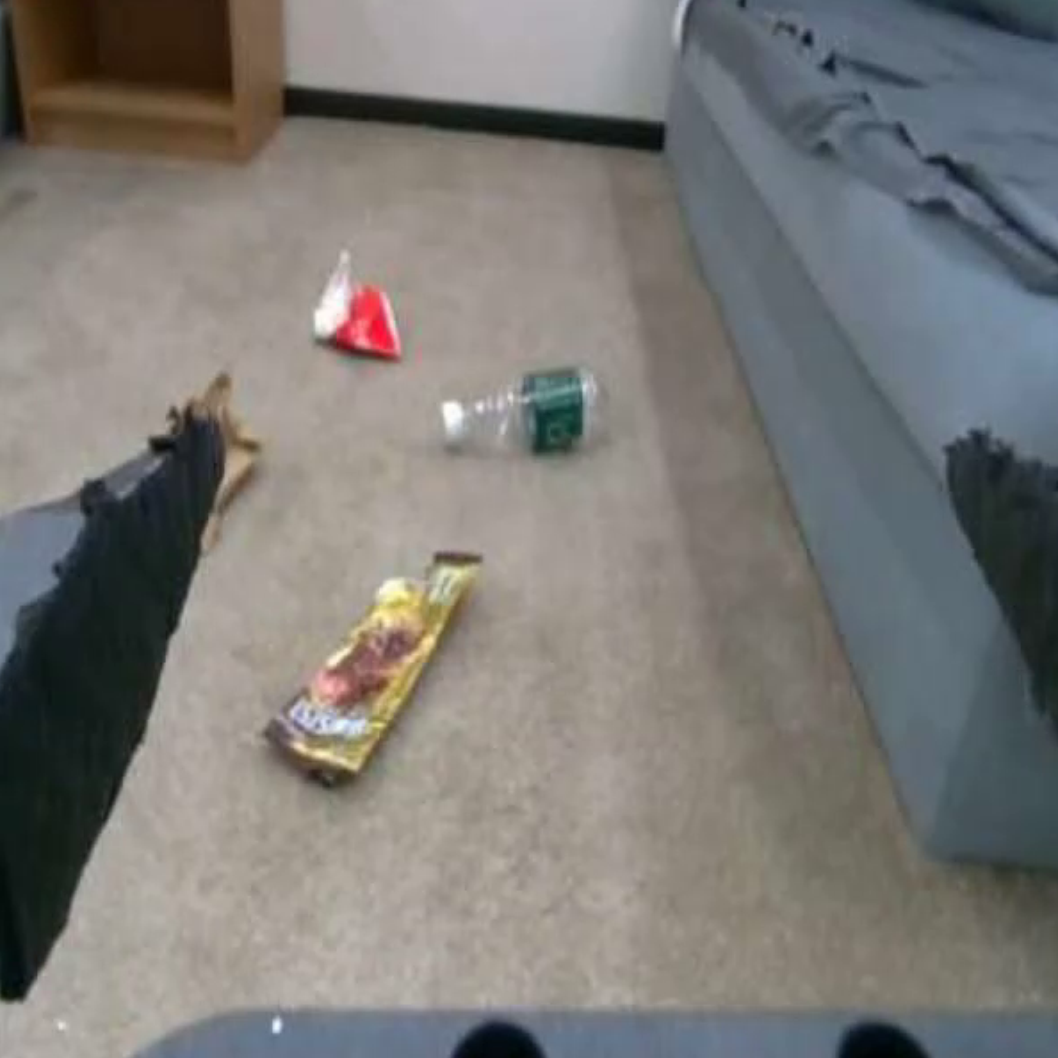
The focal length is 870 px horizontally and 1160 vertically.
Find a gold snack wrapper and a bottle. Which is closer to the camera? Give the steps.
Gold snack wrapper: at (339, 718), depth ≈ 62.2 cm
Bottle: at (545, 415), depth ≈ 90.7 cm
Comparison: 62.2 < 90.7
Answer: gold snack wrapper
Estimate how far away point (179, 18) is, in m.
1.710
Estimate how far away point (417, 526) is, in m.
0.817
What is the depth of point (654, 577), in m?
0.790
